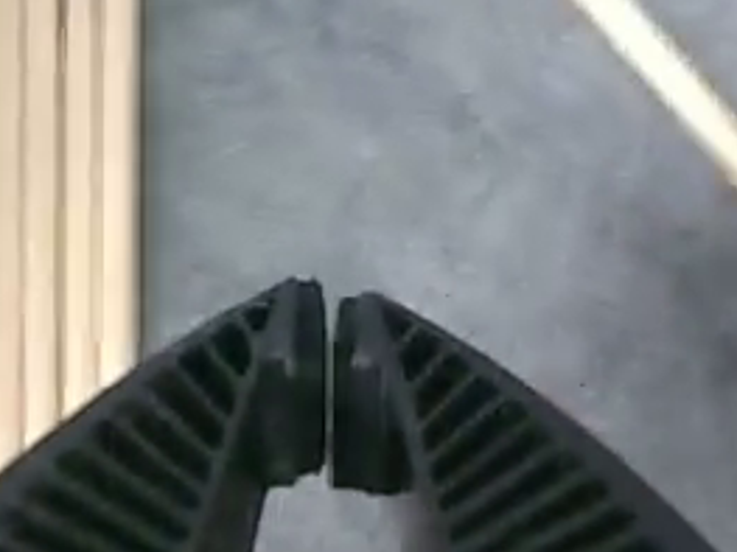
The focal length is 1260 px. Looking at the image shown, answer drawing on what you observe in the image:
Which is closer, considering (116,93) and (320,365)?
(320,365)

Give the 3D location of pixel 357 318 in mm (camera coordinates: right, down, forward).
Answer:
(-1, 4, 130)

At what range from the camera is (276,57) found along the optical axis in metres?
0.21

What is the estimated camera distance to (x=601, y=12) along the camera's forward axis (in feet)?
0.70

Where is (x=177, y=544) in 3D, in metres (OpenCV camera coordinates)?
(-0.014, 0.020, 0.098)

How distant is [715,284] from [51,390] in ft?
0.36

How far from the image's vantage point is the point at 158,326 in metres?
0.21

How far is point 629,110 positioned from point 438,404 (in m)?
0.11

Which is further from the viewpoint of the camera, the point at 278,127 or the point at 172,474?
the point at 278,127

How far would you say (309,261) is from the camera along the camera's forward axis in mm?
213

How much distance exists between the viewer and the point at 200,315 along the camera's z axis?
0.699ft

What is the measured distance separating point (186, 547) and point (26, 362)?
122 millimetres

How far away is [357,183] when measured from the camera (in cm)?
21.3

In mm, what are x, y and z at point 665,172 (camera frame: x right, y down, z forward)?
(50, -17, 211)

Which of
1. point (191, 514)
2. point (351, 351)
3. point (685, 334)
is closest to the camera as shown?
point (191, 514)

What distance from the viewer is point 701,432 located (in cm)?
20.9

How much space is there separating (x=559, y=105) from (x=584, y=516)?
124 millimetres

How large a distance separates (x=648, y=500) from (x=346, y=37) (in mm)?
130

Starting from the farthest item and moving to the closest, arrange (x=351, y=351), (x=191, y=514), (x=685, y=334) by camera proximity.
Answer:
(x=685, y=334)
(x=351, y=351)
(x=191, y=514)

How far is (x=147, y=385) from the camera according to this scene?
0.12 m

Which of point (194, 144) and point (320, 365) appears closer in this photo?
point (320, 365)

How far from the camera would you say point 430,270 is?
0.21 meters
